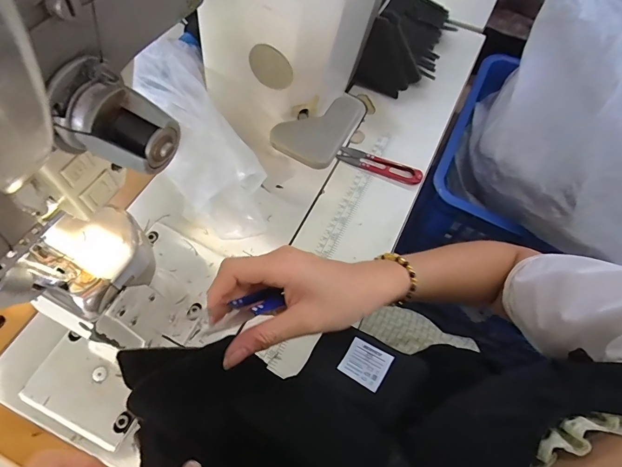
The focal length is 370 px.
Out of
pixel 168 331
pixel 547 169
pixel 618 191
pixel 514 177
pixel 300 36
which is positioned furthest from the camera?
pixel 514 177

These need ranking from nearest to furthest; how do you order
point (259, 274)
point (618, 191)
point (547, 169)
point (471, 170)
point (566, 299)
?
point (259, 274), point (566, 299), point (618, 191), point (547, 169), point (471, 170)

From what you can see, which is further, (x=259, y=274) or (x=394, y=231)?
(x=394, y=231)

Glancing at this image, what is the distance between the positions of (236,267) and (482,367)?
44.0 cm

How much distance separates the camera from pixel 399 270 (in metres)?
0.302

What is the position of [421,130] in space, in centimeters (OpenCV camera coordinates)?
(16.1, -15.0, 53.3)

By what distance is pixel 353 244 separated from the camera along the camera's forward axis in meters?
0.430

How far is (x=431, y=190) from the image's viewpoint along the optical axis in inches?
23.47

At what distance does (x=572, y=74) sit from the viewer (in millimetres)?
430

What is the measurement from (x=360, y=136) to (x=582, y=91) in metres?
0.260

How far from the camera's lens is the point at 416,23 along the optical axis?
0.531 meters

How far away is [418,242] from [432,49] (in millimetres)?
339

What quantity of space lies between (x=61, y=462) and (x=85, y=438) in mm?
181

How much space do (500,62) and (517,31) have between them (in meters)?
0.238

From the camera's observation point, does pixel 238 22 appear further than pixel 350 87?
No

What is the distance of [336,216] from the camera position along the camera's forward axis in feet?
1.470

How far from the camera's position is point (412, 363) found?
526 mm

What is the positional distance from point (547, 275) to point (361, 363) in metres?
0.172

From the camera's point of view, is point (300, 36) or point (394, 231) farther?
point (394, 231)

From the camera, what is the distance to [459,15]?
0.789 meters

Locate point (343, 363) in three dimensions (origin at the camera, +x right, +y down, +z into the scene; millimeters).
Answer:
(25, 98, 278)

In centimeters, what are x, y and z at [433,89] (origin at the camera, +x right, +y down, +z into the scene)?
(18.2, -21.4, 54.4)

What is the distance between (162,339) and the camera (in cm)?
36.0
